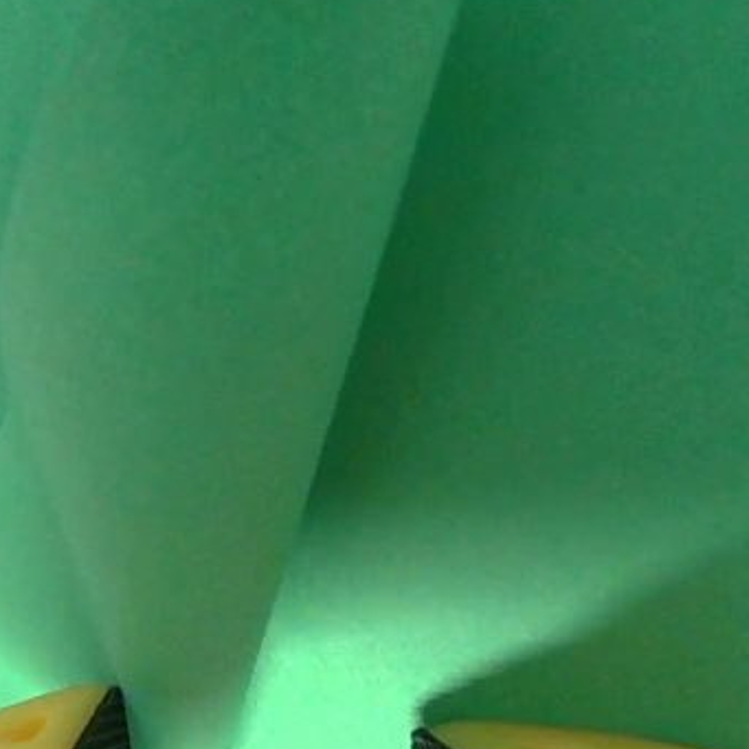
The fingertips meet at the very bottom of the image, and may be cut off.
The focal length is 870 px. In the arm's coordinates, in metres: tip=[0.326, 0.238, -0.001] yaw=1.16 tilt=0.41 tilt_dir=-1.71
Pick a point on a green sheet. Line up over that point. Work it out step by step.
Green sheet: at (319, 282)
Going straight down, the gripper lands at: (299, 724)
Error right in the image ~ 0.001 m
Error up in the image ~ 0.052 m
Image right, in the arm's axes = (cos(yaw), sin(yaw)) = (cos(1.16), sin(1.16)) = (0.399, 0.917)
Image up, in the arm's axes = (-sin(yaw), cos(yaw)) = (-0.917, 0.399)
Move = error right * image right + error up * image up = 0.001 * (0.399, 0.917) + 0.052 * (-0.917, 0.399) = (-0.047, 0.022) m
Target = tip + move = (0.326, 0.238) + (-0.047, 0.022) = (0.279, 0.260) m
Length of the move = sqrt((-0.047)**2 + 0.022**2) = 0.052 m
Lined up already (within 0.02 m)? 0.052 >= 0.02, so no
